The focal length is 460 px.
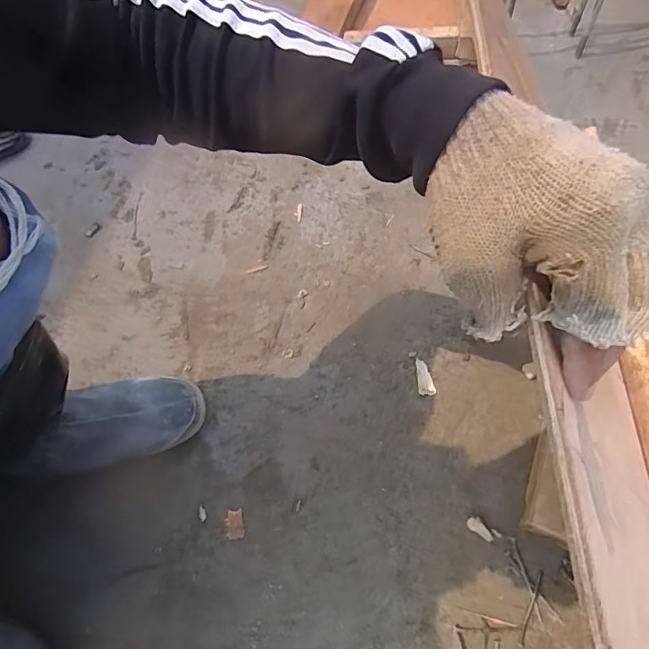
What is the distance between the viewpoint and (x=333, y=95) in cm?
22.4

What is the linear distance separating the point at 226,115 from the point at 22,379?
247 millimetres

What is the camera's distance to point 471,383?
60.0 cm

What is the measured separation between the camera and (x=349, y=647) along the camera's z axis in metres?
0.462

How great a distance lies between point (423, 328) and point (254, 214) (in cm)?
34.9

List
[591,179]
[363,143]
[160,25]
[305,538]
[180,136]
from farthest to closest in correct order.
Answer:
[305,538] → [180,136] → [160,25] → [363,143] → [591,179]

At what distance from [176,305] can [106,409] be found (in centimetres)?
19.7

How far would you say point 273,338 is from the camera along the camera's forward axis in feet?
2.103

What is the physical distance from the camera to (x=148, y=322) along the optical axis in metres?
0.664

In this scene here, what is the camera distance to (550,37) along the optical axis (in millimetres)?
1013

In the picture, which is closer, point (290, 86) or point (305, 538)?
point (290, 86)

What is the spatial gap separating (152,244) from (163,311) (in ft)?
0.445

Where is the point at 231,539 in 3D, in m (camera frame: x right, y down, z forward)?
(-0.105, 0.243, 0.517)

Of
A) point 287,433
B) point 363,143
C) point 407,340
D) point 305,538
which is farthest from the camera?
point 407,340

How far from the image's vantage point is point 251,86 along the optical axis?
25.4cm

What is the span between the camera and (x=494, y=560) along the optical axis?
1.615 feet

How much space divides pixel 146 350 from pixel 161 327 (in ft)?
0.128

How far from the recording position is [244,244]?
29.09 inches

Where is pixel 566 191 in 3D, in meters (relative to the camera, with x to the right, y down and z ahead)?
(0.092, -0.051, 0.175)

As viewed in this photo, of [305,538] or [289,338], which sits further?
[289,338]

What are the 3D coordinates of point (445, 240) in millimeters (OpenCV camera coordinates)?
(55, -38, 207)

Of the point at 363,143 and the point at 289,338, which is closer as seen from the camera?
the point at 363,143

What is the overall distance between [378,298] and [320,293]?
3.44 inches
